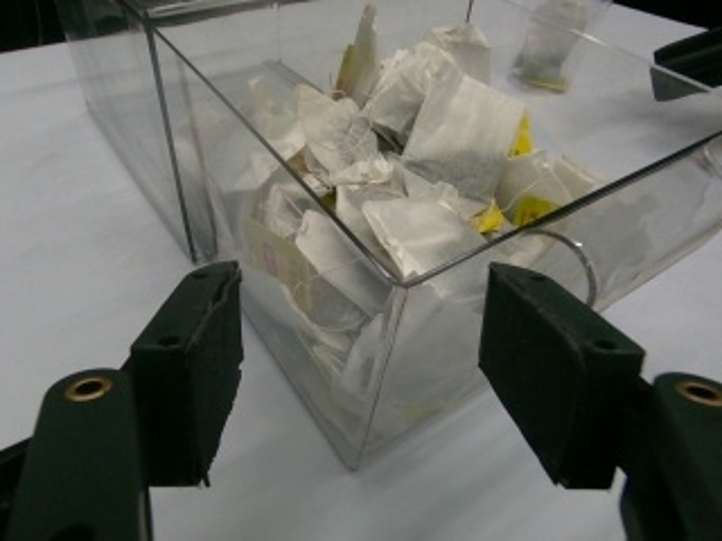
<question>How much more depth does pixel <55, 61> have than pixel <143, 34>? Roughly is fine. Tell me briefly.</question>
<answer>Pixel <55, 61> is 217 millimeters farther back.</answer>
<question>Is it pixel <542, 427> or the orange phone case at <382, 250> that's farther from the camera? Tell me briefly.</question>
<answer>I can't see the orange phone case here.</answer>
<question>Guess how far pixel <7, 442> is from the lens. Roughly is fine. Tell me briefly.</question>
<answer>159 millimeters.</answer>
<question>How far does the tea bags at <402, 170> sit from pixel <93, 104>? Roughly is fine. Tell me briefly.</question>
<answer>Around 224 millimeters.</answer>
